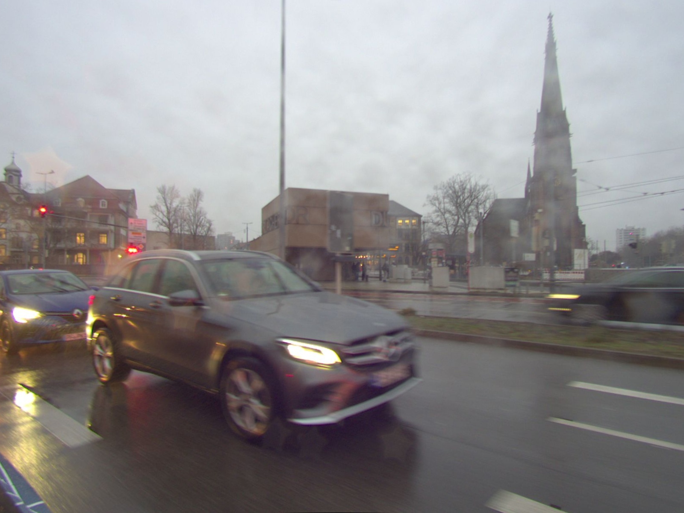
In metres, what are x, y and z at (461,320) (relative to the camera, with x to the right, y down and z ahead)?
(3.07, 1.59, 10.97)

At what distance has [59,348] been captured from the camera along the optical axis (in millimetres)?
7410

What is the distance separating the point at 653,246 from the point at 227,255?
101 ft

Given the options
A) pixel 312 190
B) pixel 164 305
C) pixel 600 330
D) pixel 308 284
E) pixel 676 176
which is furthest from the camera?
pixel 312 190

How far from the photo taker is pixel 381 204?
122 ft

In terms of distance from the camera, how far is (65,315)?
7425 millimetres

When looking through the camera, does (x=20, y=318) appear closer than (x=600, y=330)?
Yes

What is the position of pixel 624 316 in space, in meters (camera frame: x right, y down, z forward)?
(6.46, 1.33, 9.82)

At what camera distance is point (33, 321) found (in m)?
7.15

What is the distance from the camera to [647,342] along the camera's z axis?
721 centimetres

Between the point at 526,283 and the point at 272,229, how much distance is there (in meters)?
25.3

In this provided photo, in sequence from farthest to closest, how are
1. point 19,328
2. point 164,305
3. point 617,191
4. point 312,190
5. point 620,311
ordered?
point 312,190, point 617,191, point 620,311, point 19,328, point 164,305

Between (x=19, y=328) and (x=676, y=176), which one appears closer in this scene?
(x=19, y=328)

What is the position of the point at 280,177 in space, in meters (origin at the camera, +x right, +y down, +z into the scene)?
(-1.88, -2.35, 13.06)

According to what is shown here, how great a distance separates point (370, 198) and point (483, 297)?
57.1 ft

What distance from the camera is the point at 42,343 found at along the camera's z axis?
23.4 feet

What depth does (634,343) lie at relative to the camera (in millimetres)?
7088

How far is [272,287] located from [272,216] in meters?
35.7

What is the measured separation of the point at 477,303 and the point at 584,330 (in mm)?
12888

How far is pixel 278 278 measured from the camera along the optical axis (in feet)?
15.7

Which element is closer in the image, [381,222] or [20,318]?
[20,318]

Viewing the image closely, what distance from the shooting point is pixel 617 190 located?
28.2m

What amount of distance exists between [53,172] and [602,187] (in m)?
56.3
